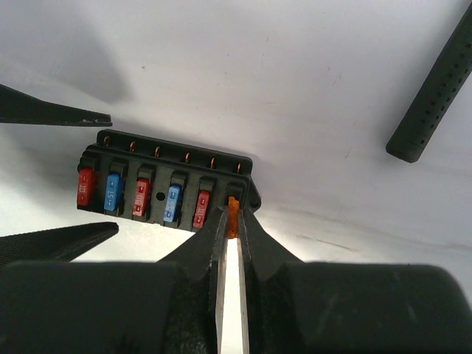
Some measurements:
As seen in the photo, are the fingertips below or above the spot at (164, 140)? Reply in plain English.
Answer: In the photo, the fingertips are below the spot at (164, 140).
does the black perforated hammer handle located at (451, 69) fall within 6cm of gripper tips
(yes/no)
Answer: No
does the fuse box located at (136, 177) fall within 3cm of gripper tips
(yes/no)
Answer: No
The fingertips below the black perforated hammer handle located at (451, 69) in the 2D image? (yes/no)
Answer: Yes.
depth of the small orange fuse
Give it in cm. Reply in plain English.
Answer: That's 15.0cm.
